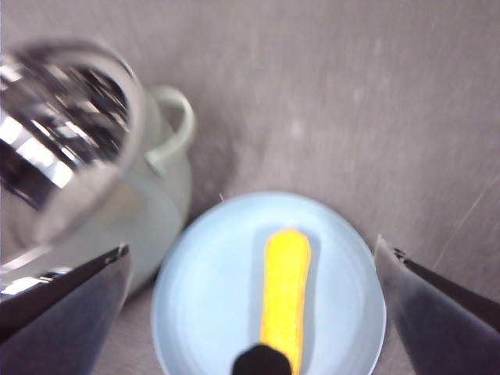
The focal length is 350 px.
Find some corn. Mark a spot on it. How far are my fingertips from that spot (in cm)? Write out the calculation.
Where the fingertips would meet: at (255, 254), depth: about 13.4 cm
Corn: at (285, 290), depth: about 28.8 cm
Ahead = object depth - fingertip depth = 28.8 - 13.4 = 15.4 cm
Right of the fingertips: about 2.4 cm
Down from the fingertips: about 5.9 cm
Straight-line distance = sqrt(ahead^2 + right^2 + down^2) = sqrt(15.4^2 + 2.4^2 + 5.9^2) = 16.7 cm
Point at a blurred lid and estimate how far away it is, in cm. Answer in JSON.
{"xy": [63, 117], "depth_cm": 37.1}
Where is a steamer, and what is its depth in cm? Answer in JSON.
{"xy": [157, 203], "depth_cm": 29.8}
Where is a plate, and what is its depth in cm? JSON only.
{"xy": [204, 313], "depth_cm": 32.5}
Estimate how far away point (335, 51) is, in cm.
48.5
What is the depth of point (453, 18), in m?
0.479
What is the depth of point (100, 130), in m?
0.383
